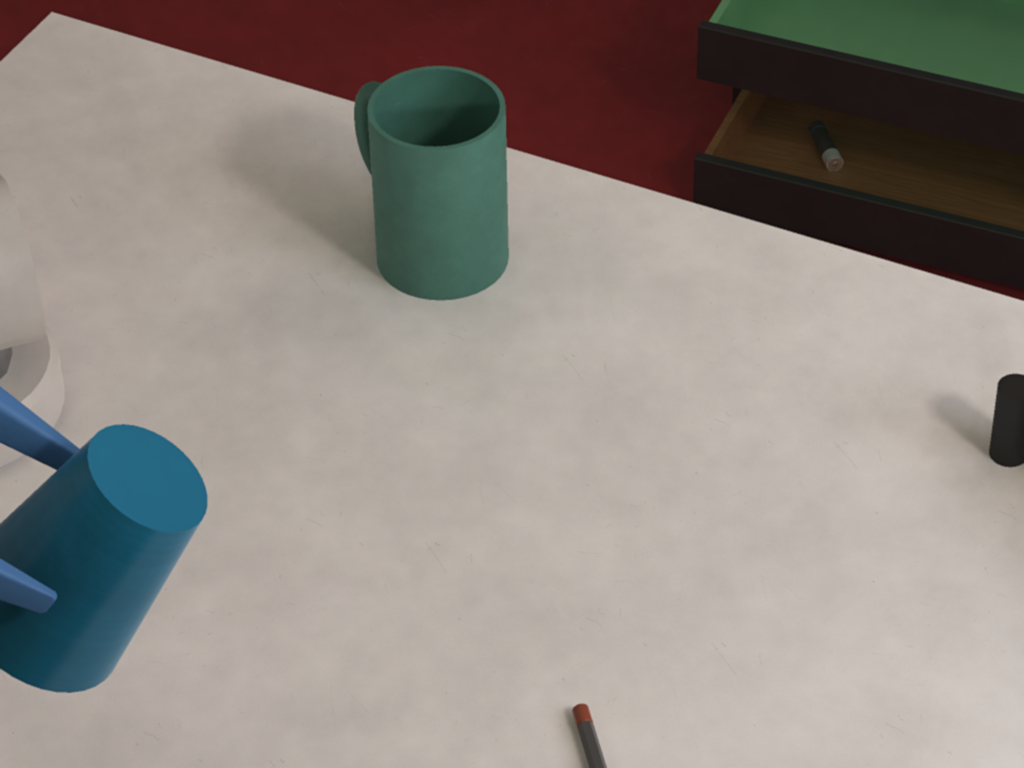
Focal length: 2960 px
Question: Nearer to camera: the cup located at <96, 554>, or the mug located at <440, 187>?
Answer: the cup

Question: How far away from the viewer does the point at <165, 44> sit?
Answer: 3.28 meters

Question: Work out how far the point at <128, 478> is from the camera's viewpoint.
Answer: 1.18 meters

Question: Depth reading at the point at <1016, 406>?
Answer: 1.53 meters

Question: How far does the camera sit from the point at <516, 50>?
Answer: 3.26 meters

